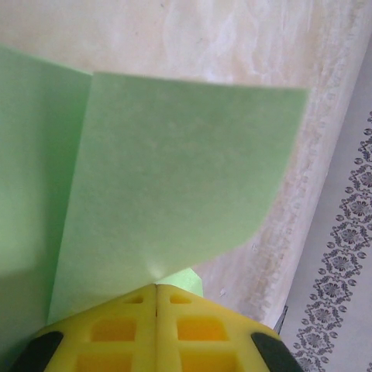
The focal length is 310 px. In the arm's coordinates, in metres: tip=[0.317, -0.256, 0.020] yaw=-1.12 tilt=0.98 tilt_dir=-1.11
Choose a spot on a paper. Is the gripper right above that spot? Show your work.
Paper: pixel (166, 171)
Spot straight below the gripper: (140, 291)
Gap right in the image ≈ -0.005 m, after correcting for the viewing angle (in raw pixels, the point is right of the landing spot)
Gap up in the image ≈ 0.046 m
Image right, in the arm's axes = (cos(yaw), sin(yaw)) = (cos(-1.12), sin(-1.12)) = (0.436, -0.900)
Image up, in the arm's axes = (-sin(yaw), cos(yaw)) = (0.900, 0.436)
Move = gap right × image right + gap up × image up = -0.005 × (0.436, -0.900) + 0.046 × (0.900, 0.436) = (0.039, 0.025) m
Goal = tip + move = (0.317, -0.256) + (0.039, 0.025) = (0.356, -0.231) m
Length of the move = √(0.039² + 0.025²) = 0.046 m
Lined up (within 0.02 m)? 0.046 ≥ 0.02, so no
